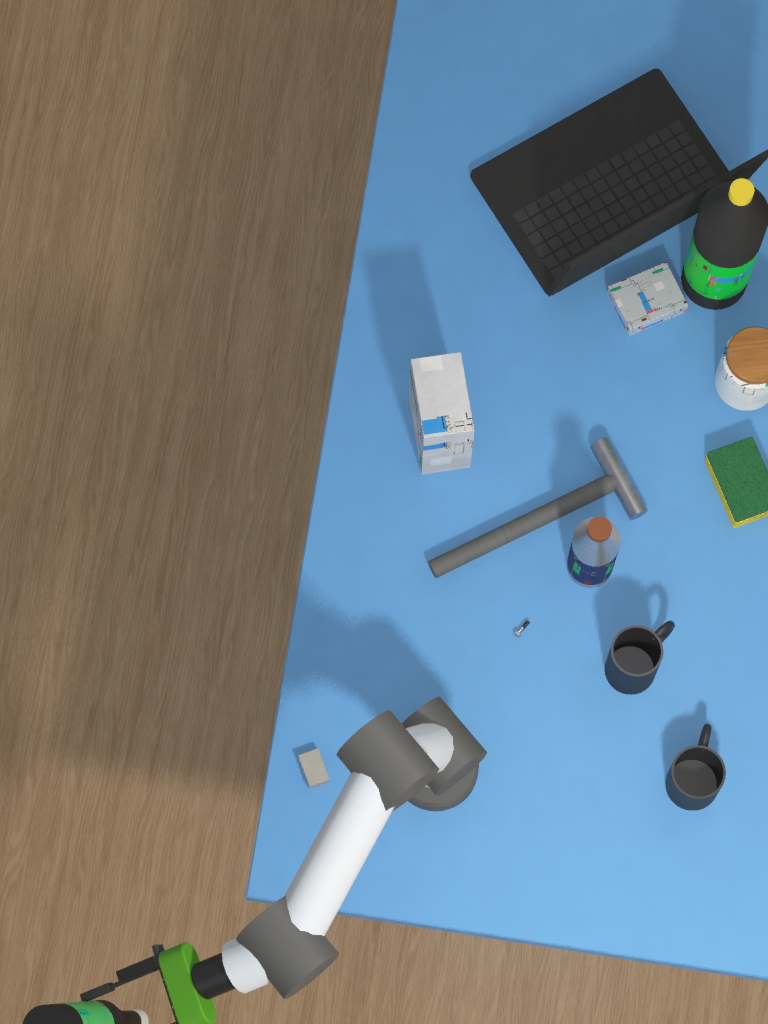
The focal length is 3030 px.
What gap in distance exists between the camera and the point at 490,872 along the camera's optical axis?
3798mm

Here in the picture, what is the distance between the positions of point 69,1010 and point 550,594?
0.842m

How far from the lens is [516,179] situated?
404.4 centimetres

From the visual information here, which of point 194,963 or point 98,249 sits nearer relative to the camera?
point 194,963

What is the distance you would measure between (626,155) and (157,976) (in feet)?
4.461

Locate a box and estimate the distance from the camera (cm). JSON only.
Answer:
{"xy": [441, 413], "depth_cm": 379.5}

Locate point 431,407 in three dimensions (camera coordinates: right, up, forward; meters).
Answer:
(0.060, 0.131, 3.798)

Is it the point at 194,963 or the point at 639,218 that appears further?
the point at 639,218

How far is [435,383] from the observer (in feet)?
12.488

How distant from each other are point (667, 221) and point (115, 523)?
1.074 m

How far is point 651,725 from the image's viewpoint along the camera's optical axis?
12.635ft

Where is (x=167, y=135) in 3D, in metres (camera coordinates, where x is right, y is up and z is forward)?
(-0.339, 0.589, 4.741)

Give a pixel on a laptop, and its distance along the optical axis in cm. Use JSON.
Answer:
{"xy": [603, 181], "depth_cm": 404.2}

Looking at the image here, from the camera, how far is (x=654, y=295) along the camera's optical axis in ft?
13.062

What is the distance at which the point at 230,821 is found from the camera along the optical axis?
4.441 metres

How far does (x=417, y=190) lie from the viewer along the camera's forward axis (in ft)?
13.292

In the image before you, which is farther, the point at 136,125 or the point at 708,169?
the point at 136,125

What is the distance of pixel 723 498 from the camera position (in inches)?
154.10

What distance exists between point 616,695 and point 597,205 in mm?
664
